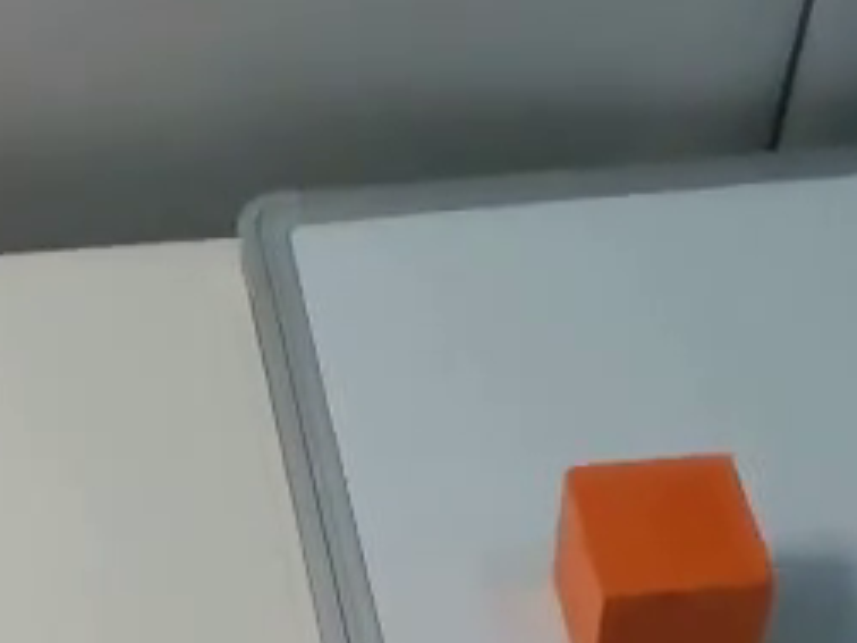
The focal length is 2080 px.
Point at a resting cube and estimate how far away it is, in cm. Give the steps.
Location: (661, 566)
Endpoints: (559, 587), (769, 567)
Size in pixels = √((769 − 559)² + (587 − 567)²) = 211 px
Actual size ≈ 6.3 cm
Depth = focal length × actual size / size in pixels = 2080 × 6.3 / 211 = 62.1 cm
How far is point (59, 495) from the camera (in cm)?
67.0
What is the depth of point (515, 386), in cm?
69.8
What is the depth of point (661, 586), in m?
0.573
